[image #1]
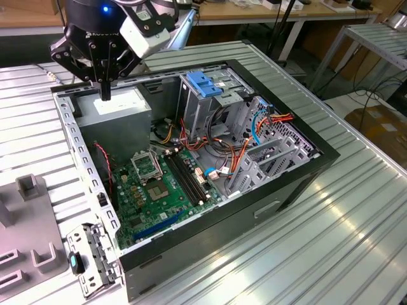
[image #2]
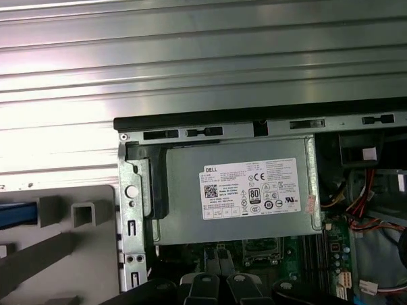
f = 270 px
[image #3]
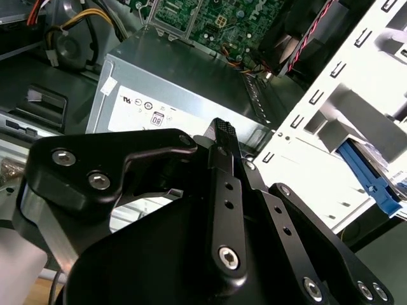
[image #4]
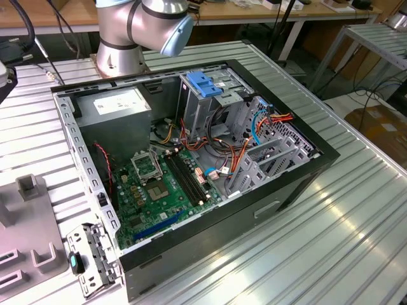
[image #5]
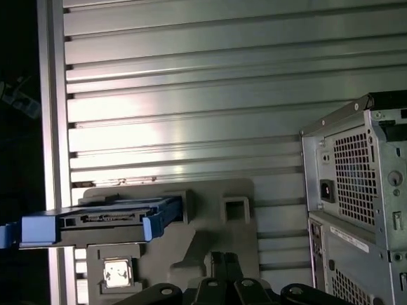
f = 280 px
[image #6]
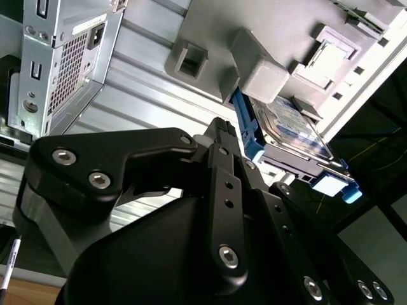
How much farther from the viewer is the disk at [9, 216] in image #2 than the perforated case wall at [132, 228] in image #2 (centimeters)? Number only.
9.1
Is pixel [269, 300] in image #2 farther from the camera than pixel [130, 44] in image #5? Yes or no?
No.
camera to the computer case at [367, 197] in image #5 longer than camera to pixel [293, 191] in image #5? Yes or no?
No.
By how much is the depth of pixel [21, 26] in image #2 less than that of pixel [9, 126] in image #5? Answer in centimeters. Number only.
85.1
